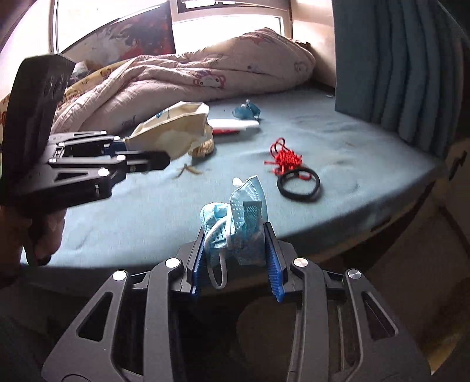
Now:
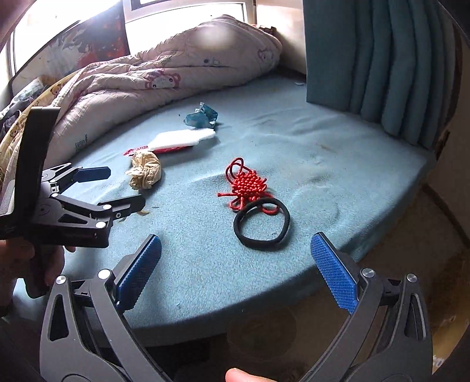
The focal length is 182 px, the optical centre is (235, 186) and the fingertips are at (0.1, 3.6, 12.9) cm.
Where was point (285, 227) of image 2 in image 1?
[316, 187]
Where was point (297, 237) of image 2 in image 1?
[325, 196]
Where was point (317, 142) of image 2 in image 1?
[342, 139]
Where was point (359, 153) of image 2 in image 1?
[377, 151]
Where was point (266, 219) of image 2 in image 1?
[301, 182]
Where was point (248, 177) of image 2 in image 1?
[288, 153]
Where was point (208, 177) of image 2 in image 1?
[254, 152]
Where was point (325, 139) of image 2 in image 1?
[349, 138]
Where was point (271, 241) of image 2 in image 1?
[306, 196]
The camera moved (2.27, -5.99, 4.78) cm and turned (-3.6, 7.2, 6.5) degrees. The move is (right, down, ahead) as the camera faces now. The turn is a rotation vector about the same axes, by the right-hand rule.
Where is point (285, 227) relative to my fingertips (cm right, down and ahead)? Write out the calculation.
Match in image 1: (316, 187)
Lens distortion: small
Without the rotation = (316, 187) rotated by (3.6, -7.2, -6.5) degrees = (289, 168)
Shift in y = 168 − 227 = -59 px
Pixels from centre = 168 − 186 = -18 px
Depth = (focal length × move down − pixels from centre × move ahead) ÷ shift = (182 × (-5.99) − (-18) × 4.78) ÷ (-59) = (-1090.18 − (-86.04)) ÷ (-59) = -1004.14 ÷ (-59) = 17.0 cm
Right of the camera ≈ 4.8 cm
Down from the camera ≈ 4.0 cm
Offset = (right, down, depth) − fingertips = (4.8, 4.0, 17.0) − (0.1, 3.6, 12.9) = (4.7, 0.4, 4.1) cm
If I closed now, would that point be between the fingertips? no
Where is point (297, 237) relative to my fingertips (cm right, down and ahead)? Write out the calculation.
Match in image 1: (325, 196)
Lens distortion: small
Without the rotation = (325, 196) rotated by (3.6, -7.2, -6.5) degrees = (298, 176)
Shift in y = 176 − 237 = -61 px
Pixels from centre = 176 − 186 = -10 px
Depth = (focal length × move down − pixels from centre × move ahead) ÷ shift = (182 × (-5.99) − (-10) × 4.78) ÷ (-61) = (-1090.18 − (-47.8)) ÷ (-61) = -1042.38 ÷ (-61) = 17.1 cm
Right of the camera ≈ 6.2 cm
Down from the camera ≈ 5.1 cm
Offset = (right, down, depth) − fingertips = (6.2, 5.1, 17.1) − (0.1, 3.6, 12.9) = (6.1, 1.5, 4.2) cm
If I closed now, would that point be between the fingertips? no
